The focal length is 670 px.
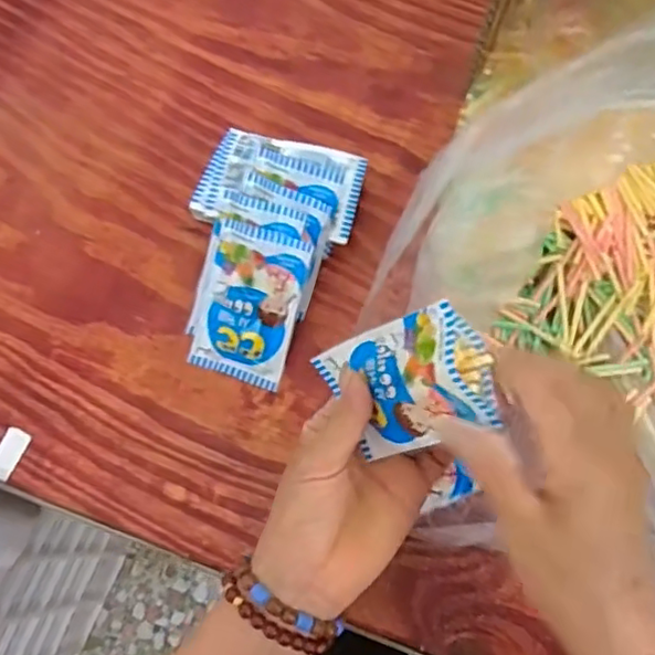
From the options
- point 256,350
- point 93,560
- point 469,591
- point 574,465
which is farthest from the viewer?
point 93,560

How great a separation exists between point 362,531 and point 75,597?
0.700 meters

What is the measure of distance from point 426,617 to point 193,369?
220 mm

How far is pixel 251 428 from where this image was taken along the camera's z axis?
0.451 metres

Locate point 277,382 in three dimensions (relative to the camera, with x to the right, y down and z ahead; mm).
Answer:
(-33, 37, 454)

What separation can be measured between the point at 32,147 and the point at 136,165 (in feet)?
0.272

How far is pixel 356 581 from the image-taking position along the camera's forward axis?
1.151 feet

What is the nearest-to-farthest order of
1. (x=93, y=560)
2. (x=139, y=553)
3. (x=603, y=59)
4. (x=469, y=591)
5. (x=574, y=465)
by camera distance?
(x=574, y=465) → (x=603, y=59) → (x=469, y=591) → (x=93, y=560) → (x=139, y=553)

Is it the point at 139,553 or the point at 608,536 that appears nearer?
the point at 608,536

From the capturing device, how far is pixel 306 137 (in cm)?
51.0

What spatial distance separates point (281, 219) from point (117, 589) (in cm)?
79.9

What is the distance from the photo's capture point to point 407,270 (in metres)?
0.412

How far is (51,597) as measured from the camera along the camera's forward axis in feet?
2.781

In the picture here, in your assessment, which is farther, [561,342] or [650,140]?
[561,342]

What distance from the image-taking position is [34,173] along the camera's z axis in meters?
0.515

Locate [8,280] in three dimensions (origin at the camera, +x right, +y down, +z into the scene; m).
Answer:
(-0.230, -0.034, 0.491)

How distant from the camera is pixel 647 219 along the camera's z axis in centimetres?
43.4

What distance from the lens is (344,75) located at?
0.528 meters

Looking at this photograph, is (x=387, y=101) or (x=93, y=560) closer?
(x=387, y=101)

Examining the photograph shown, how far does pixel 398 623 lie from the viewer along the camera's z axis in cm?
41.0

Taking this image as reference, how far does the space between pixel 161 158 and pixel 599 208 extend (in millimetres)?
321

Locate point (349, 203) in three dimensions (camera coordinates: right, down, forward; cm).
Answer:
(1.6, -8.6, 46.2)

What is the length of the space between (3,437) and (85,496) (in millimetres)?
69
